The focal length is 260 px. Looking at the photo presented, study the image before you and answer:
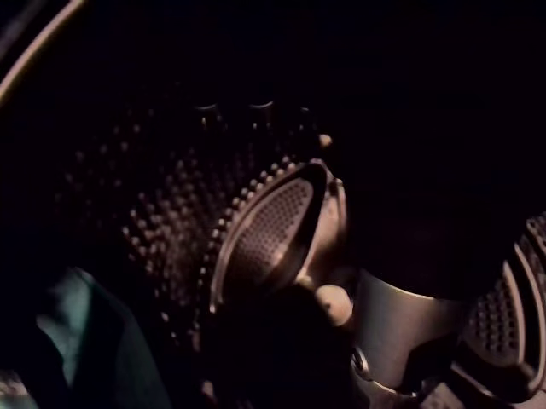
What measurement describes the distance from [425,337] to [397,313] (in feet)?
0.040

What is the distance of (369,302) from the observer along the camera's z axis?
0.091 meters

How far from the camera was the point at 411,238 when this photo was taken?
0.252 feet

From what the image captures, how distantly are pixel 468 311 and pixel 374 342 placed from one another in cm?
3.2

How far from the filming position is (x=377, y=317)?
0.090 m

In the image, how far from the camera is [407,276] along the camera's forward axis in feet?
0.264

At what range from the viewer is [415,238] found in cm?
7.6

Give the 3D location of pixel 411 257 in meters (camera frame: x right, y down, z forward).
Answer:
(0.039, 0.014, 0.078)

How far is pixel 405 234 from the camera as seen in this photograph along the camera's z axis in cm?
7.7

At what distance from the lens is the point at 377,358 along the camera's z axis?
0.093 metres

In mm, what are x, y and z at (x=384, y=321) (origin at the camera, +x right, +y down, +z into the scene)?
(35, 37, 88)

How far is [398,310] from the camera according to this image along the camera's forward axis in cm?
8.4

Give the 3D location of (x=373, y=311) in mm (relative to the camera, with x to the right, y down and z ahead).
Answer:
(32, 34, 90)

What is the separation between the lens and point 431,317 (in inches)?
3.23

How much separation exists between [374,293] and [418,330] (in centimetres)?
1.7

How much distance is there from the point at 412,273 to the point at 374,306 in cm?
1.9
